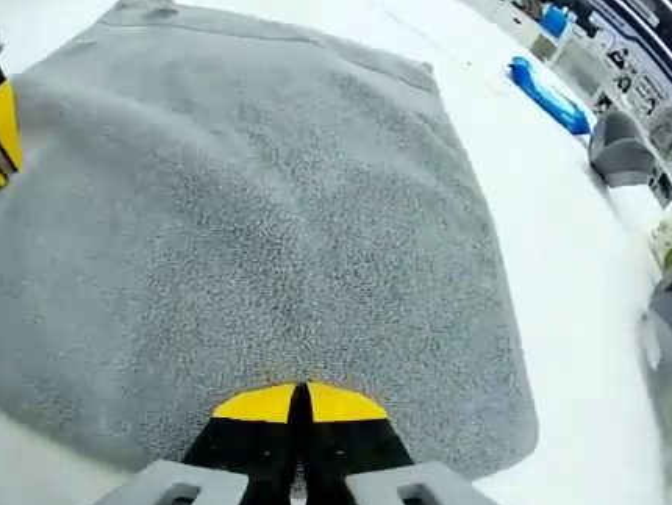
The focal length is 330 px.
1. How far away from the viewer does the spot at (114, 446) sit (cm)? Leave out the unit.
9
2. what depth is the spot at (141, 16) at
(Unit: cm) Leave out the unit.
22
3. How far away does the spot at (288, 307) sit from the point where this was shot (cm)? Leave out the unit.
13
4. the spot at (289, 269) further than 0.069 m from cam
yes
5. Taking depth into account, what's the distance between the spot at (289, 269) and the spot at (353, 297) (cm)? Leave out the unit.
3
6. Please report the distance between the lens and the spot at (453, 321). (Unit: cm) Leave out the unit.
16
